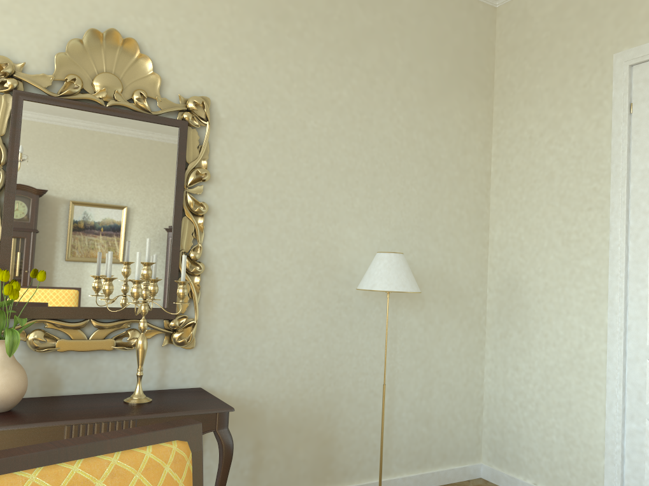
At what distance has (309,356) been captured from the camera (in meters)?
3.40

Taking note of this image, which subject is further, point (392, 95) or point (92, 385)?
point (392, 95)

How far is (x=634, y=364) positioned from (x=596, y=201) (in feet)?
3.23

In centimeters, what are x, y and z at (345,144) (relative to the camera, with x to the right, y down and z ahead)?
(13, -62, 356)

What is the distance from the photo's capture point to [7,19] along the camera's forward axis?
2.63m

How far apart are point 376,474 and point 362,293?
1.17m

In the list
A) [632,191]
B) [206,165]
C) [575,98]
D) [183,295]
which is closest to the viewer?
[183,295]

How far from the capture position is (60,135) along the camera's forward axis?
8.81 ft

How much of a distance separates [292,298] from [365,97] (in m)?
1.38

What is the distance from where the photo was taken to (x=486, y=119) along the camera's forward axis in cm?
421

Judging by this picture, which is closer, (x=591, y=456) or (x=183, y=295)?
(x=183, y=295)

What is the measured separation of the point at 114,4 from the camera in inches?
113

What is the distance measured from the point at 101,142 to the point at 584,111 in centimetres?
287

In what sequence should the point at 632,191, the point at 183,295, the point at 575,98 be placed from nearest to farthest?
the point at 183,295 → the point at 632,191 → the point at 575,98

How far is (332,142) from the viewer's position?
351 centimetres

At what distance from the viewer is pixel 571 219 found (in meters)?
3.60

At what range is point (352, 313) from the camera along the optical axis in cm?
356

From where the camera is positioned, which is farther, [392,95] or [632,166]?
[392,95]

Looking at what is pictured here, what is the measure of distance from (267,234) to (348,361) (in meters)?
0.96

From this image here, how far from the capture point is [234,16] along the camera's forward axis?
3.20 m

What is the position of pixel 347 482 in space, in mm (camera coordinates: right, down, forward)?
(142, 1491, 3512)

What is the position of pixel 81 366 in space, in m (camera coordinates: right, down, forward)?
(-1.19, 0.60, 2.75)

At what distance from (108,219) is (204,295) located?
2.11 ft
